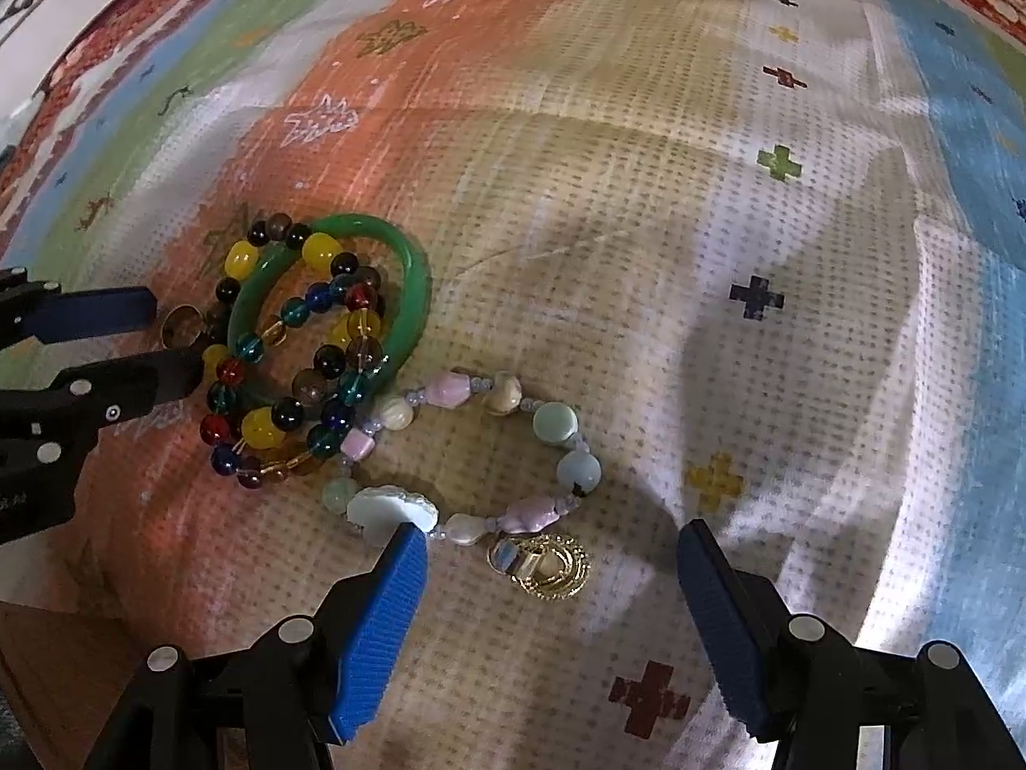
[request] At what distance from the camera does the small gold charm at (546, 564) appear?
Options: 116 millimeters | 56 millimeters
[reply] 116 millimeters
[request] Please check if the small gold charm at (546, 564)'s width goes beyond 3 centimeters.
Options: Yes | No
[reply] No
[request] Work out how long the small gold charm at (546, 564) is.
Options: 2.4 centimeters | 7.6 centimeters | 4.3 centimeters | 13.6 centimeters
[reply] 2.4 centimeters
